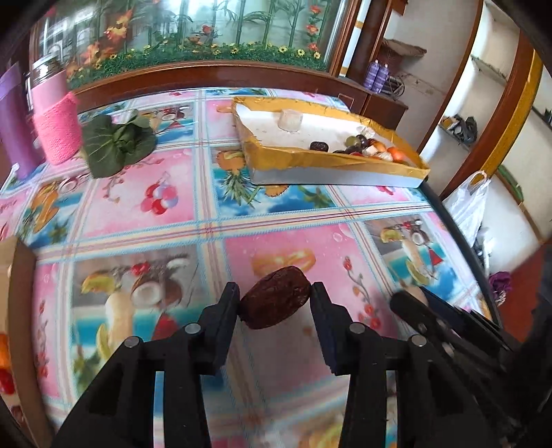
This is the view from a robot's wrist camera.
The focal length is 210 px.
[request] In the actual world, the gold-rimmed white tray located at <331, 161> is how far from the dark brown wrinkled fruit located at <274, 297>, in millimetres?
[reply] 156 millimetres.
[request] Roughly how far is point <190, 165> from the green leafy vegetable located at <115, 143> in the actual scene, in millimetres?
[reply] 110 millimetres.
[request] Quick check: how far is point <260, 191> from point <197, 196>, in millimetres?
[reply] 65 millimetres.
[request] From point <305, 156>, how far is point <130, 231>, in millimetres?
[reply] 177 millimetres.
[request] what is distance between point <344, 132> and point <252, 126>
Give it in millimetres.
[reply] 178 millimetres.
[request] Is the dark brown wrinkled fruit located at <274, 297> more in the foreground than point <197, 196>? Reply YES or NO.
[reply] YES.
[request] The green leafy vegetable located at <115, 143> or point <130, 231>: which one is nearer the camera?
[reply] Point <130, 231>.
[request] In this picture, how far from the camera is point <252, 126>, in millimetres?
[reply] 296 millimetres.
